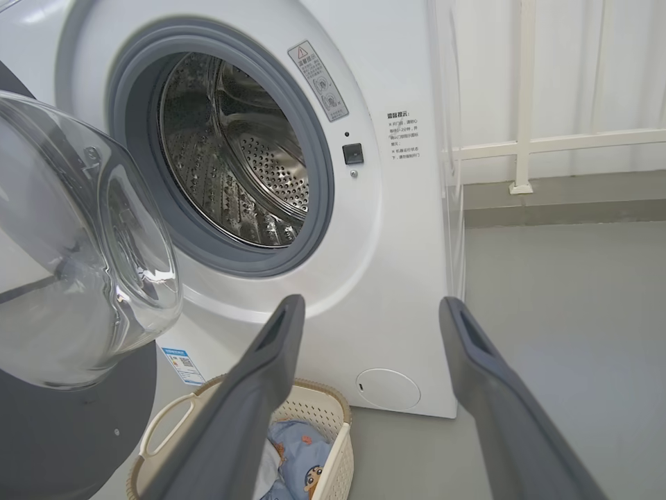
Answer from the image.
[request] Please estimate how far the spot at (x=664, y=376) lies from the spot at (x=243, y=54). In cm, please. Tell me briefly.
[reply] Going straight from the spot at (x=664, y=376) to the spot at (x=243, y=54) covers 77.1 centimeters.
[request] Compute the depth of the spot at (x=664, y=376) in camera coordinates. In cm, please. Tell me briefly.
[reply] The estimated depth of the spot at (x=664, y=376) from the camera is 50.5 centimeters.
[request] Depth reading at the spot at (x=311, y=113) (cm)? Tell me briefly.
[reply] In this image, the depth of the spot at (x=311, y=113) is roughly 35.7 centimeters.
